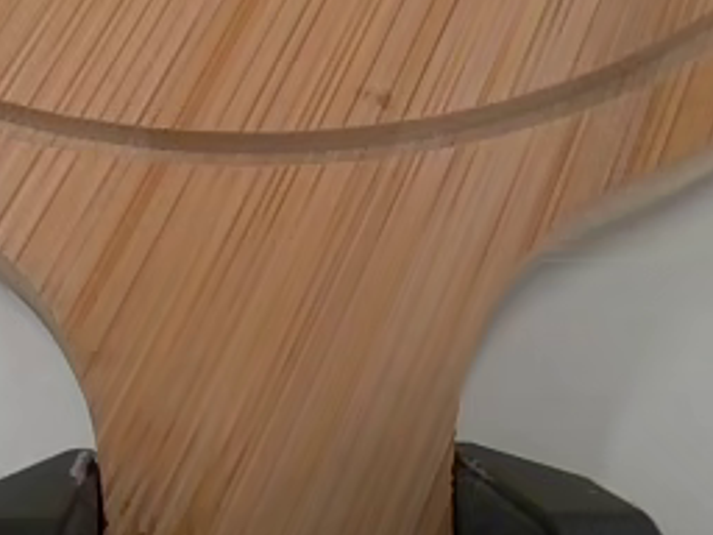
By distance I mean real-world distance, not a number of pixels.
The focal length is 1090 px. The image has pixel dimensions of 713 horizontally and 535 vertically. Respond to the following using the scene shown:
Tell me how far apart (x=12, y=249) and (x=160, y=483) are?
1.09 inches

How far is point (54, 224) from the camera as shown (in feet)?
0.340

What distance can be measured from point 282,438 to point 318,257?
1.8 cm

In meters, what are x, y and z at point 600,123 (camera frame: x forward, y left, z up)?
(0.115, -0.024, 0.014)

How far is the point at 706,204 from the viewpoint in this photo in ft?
0.436

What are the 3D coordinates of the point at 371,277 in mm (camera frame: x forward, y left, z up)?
(104, -1, -1)

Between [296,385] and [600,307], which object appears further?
[600,307]

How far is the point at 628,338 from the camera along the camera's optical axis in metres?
0.124

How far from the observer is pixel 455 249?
0.106 meters

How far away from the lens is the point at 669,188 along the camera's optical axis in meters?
0.120

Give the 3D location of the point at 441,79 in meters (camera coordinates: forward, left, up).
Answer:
(0.116, -0.008, 0.019)

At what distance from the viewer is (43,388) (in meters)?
0.112

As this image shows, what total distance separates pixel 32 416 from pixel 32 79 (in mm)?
35

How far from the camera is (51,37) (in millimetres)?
114

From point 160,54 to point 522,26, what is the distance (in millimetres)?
38

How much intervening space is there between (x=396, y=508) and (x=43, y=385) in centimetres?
4.2

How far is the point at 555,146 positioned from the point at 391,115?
16mm

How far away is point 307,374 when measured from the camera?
3.87 inches

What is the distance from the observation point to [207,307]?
10.1cm
